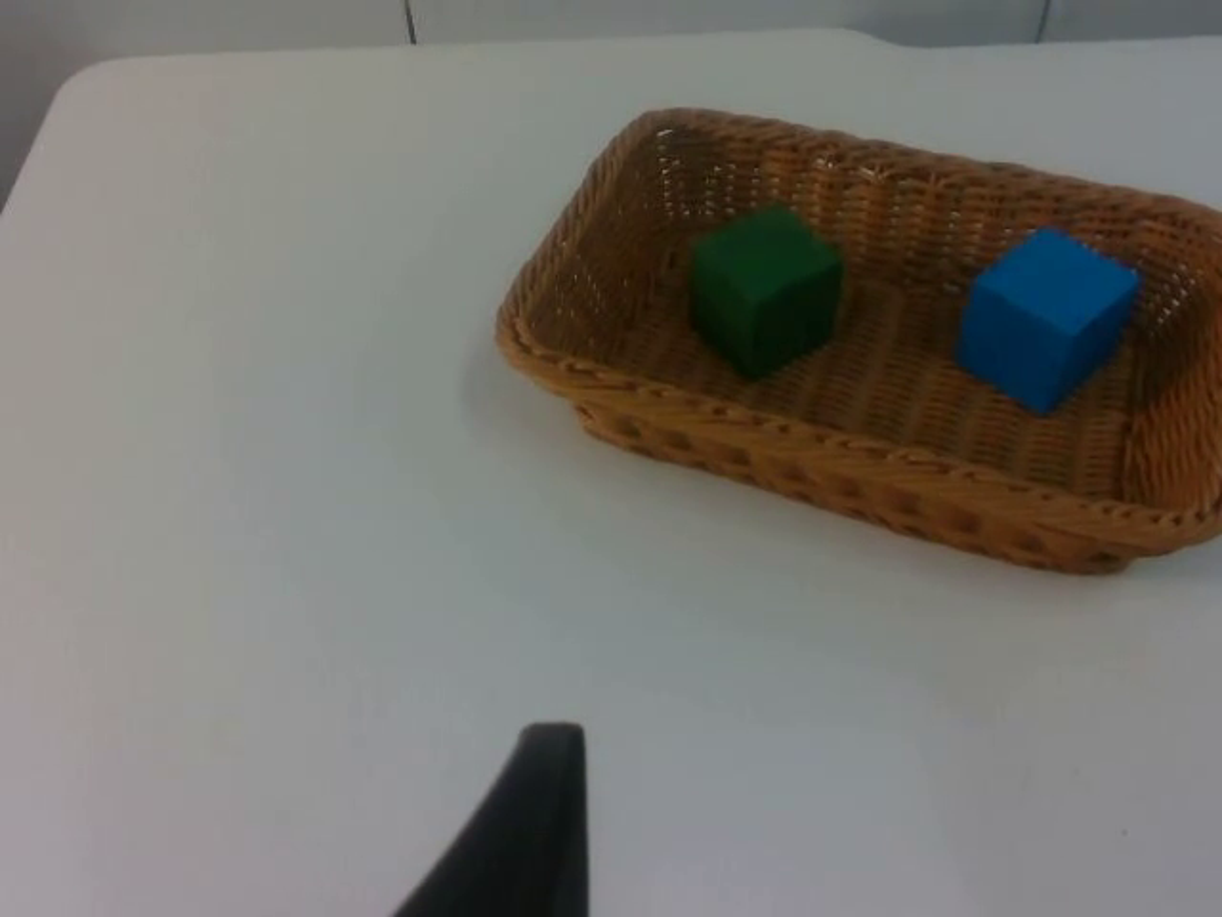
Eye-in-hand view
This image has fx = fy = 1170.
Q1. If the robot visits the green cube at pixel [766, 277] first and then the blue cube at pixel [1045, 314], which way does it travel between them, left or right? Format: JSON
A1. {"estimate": "right"}

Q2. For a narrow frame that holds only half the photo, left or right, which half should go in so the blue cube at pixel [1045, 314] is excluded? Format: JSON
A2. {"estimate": "left"}

